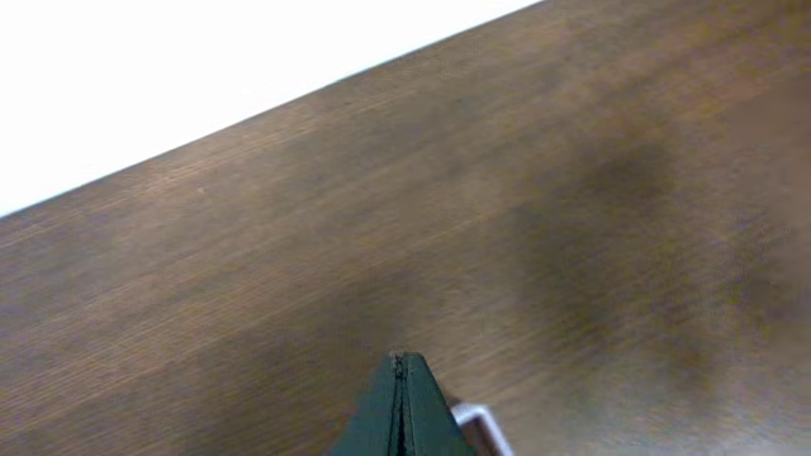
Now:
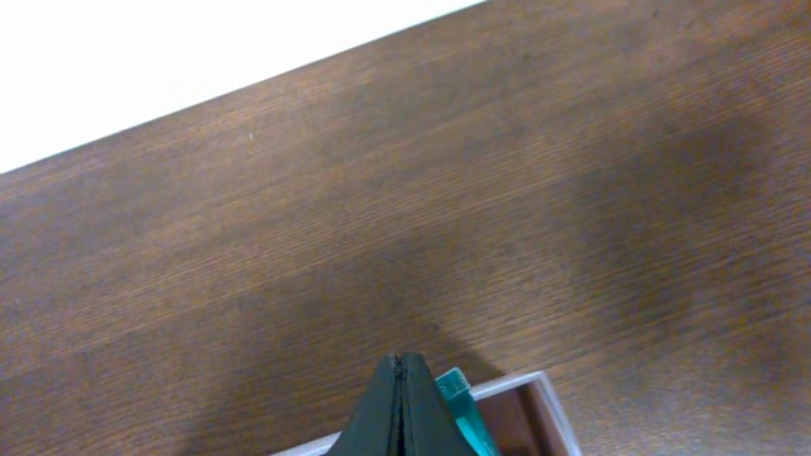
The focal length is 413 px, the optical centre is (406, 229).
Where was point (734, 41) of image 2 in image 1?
[634, 79]
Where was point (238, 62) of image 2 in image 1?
[183, 119]
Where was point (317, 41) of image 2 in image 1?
[260, 94]
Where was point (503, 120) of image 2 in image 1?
[442, 161]
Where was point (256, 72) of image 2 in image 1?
[202, 127]
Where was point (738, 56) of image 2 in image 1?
[638, 93]
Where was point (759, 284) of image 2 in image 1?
[673, 293]
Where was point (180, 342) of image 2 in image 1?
[140, 406]
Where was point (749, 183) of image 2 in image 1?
[658, 204]
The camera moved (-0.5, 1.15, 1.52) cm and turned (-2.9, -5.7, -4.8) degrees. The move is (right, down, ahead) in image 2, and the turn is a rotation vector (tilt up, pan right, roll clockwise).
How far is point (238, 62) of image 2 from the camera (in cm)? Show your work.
In image 1: (183, 119)
Lens distortion: small
With the camera's turn undone = (183, 119) rotated by (2.9, 5.7, 4.8) degrees = (241, 86)
Shift in y = 86 - 62 = 24 px
Pixels from centre = 86 - 229 = -143 px
Depth = (focal length * move down - pixels from centre * move ahead) / shift = (413 * 1.15 - (-143) * 1.52) / 24 = (474.95 - (-217.36)) / 24 = 692.31 / 24 = 28.8 cm
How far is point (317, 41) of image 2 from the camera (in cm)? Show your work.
In image 1: (260, 94)
Lens distortion: small
With the camera's turn undone = (260, 94) rotated by (2.9, 5.7, 4.8) degrees = (315, 65)
Shift in y = 65 - 41 = 24 px
Pixels from centre = 65 - 229 = -164 px
Depth = (focal length * move down - pixels from centre * move ahead) / shift = (413 * 1.15 - (-164) * 1.52) / 24 = (474.95 - (-249.28)) / 24 = 724.23 / 24 = 30.2 cm
